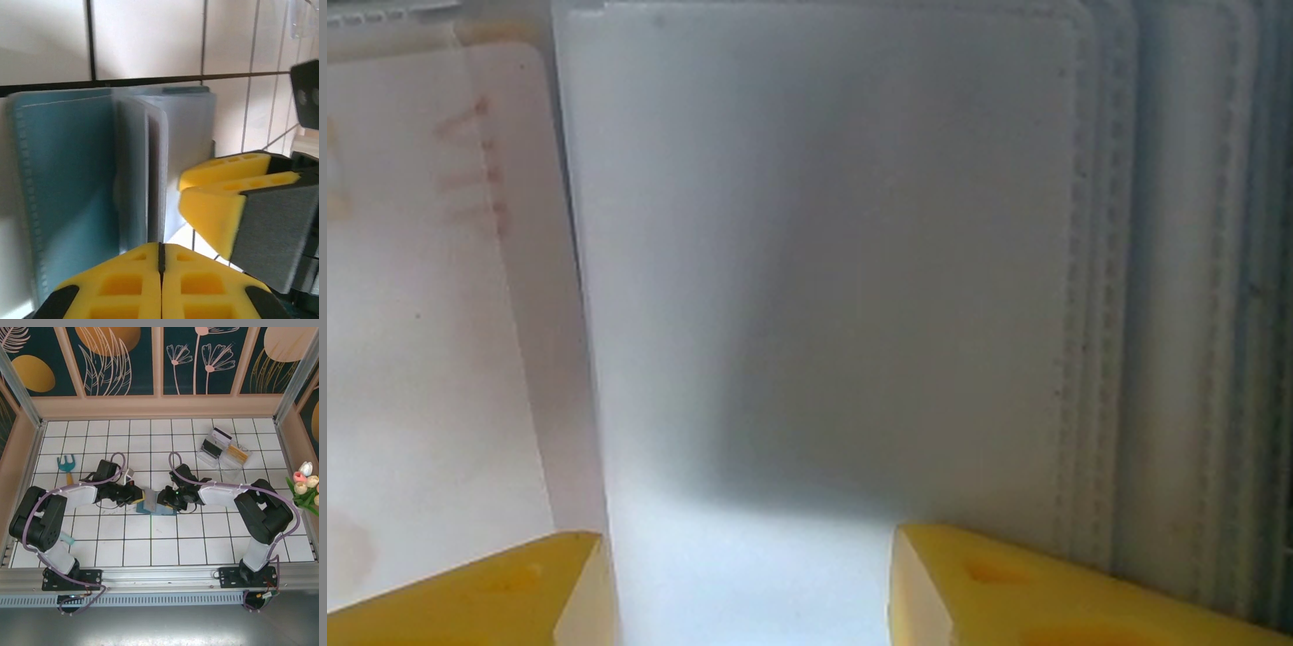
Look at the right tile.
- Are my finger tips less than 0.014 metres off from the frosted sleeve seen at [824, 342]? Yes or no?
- no
